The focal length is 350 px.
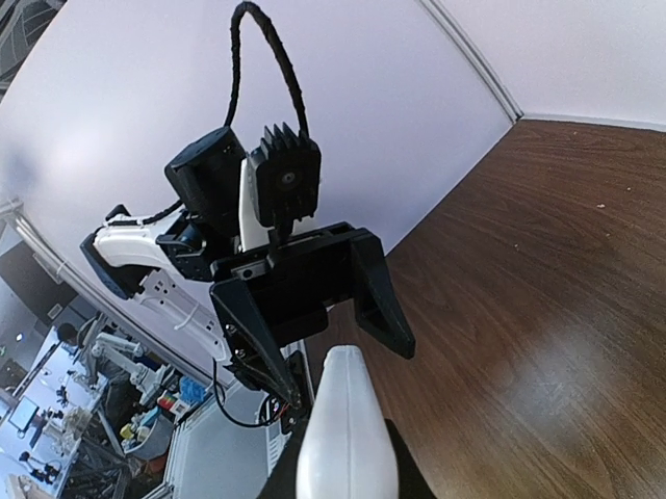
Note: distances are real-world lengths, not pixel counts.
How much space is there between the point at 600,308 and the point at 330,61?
63.8cm

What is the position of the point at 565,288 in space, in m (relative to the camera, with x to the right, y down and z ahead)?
(0.273, 0.049, 0.361)

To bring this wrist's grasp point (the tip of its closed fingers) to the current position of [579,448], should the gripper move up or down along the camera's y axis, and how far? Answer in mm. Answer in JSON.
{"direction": "down", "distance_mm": 127}

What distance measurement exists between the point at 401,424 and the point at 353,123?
1.855 ft

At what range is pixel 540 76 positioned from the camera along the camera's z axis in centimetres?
56.9

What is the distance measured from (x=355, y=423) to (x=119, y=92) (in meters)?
0.777

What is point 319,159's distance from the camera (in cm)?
17.6

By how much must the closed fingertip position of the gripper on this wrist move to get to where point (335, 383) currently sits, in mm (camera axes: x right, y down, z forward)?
(-2, -14, 7)

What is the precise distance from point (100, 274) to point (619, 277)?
68.5cm

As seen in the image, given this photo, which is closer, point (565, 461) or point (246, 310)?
point (246, 310)

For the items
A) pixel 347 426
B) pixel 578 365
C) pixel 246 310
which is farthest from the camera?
pixel 578 365

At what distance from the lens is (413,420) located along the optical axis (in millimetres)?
401

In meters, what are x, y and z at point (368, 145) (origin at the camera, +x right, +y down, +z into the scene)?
(0.065, -0.215, 0.717)

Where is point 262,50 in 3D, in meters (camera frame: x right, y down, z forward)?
(-0.150, -0.395, 0.621)

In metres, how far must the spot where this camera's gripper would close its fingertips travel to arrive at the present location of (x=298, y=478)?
0.032

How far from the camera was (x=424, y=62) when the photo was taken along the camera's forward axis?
0.684 m

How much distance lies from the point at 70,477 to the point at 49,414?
2.236ft

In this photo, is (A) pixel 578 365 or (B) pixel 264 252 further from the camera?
(A) pixel 578 365

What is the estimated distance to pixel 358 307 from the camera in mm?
241

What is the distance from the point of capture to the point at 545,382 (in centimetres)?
30.6

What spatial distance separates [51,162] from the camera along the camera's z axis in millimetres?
594

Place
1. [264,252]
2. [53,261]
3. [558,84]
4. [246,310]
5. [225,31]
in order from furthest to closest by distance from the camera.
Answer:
1. [53,261]
2. [225,31]
3. [558,84]
4. [264,252]
5. [246,310]

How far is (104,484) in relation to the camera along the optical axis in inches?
93.98

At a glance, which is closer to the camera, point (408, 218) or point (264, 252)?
point (264, 252)

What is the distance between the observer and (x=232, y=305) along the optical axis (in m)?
0.182

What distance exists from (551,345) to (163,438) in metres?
1.935

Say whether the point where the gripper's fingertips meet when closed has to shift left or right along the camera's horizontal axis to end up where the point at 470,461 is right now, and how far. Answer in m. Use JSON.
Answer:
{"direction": "right", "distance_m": 0.137}
